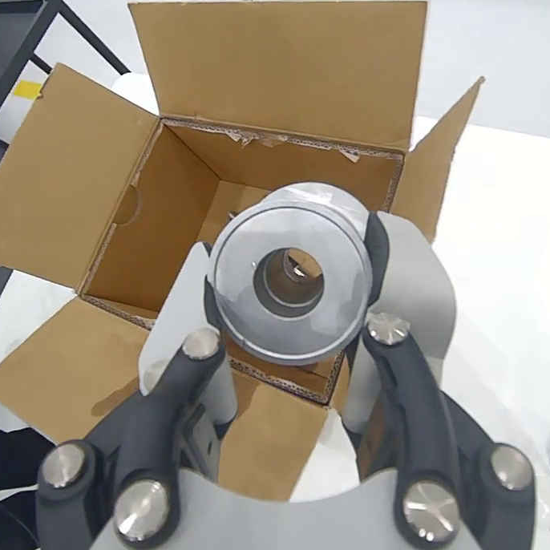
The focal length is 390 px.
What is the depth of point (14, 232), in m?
0.391
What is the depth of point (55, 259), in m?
0.410
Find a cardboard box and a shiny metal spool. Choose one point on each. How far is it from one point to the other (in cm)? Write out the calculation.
Cardboard box: pixel (100, 195), depth ≈ 43.3 cm
Shiny metal spool: pixel (289, 292), depth ≈ 11.9 cm
Offset in the image plane ≈ 23.1 cm
Depth offset = 43.3 − 11.9 = 31.4 cm
Straight-line distance = √(offset in the image plane² + depth offset²) = √(23.1² + 31.4²) = 39.0 cm
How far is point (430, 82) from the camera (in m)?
1.273
